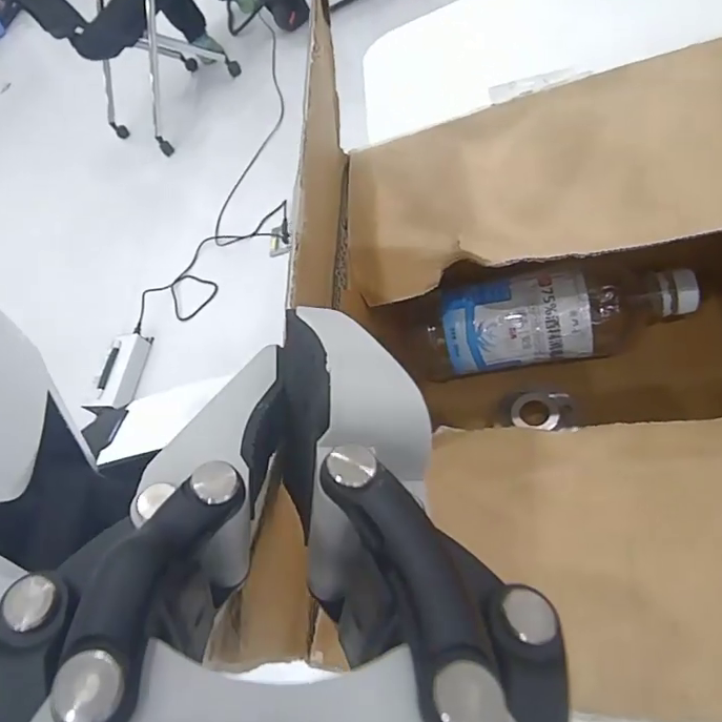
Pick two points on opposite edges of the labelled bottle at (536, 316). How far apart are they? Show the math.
Real span ≈ 17.7 cm
Opposite edges: (416, 334), (699, 292)
Span in the image = √((699 - 416)² + (334 - 292)²) = 286 px
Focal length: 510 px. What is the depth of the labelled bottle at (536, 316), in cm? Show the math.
Depth = focal length · real span / span in the image = 510 · 17.7 / 286 = 31.6 cm
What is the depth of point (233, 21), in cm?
230.6
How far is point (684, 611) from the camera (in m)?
0.158
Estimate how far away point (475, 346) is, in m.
0.348
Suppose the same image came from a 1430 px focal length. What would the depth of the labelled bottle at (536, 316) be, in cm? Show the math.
Depth = focal length · real span / span in the image = 1430 · 17.7 / 286 = 88.5 cm
